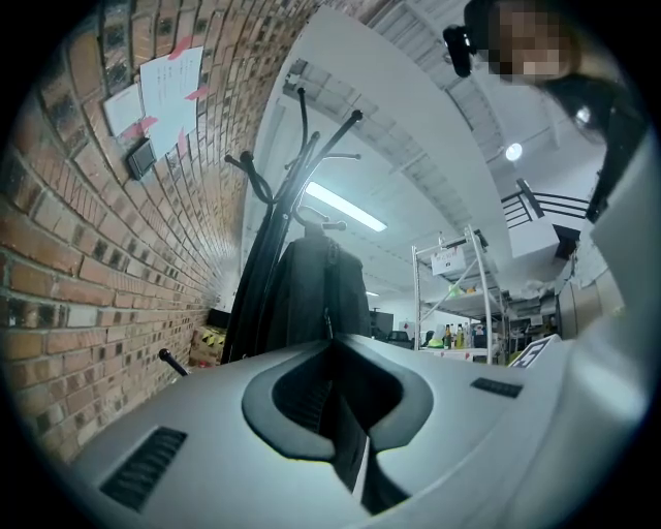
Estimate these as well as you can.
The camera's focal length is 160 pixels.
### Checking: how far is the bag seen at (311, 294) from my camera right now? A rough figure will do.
15 cm

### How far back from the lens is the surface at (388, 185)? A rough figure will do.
179 cm

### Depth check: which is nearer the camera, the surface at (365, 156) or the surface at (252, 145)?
the surface at (252, 145)

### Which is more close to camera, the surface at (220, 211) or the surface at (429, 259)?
the surface at (220, 211)

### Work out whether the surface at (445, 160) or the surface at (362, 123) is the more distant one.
the surface at (362, 123)

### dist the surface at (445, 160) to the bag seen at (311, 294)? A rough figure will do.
155 cm

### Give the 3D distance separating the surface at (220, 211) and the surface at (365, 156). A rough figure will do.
152 cm

